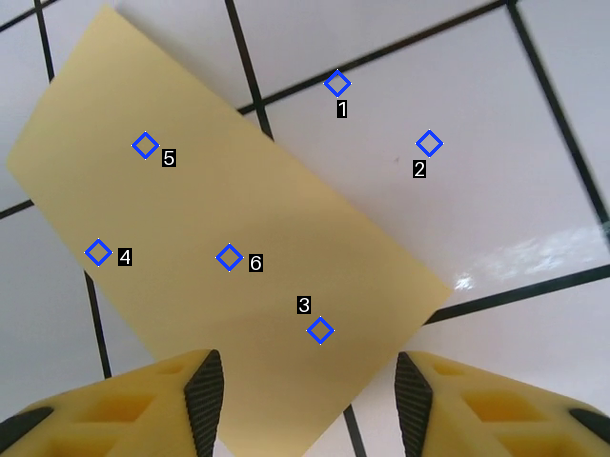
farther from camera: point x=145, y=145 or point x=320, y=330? point x=145, y=145
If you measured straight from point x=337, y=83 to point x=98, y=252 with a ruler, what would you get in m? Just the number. 0.128
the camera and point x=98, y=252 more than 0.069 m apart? yes
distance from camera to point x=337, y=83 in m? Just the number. 0.148
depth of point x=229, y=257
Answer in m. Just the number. 0.152
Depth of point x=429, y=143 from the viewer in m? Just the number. 0.136
